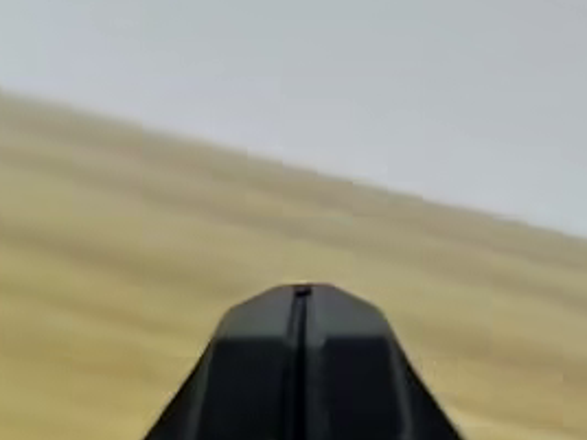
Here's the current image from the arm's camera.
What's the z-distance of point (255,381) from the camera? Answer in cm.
About 7.0 centimeters

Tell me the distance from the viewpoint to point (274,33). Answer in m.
About 0.609 meters

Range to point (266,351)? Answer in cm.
About 7.4 centimeters

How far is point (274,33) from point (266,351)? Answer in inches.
About 22.3 inches

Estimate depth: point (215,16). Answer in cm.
About 60.8 centimeters

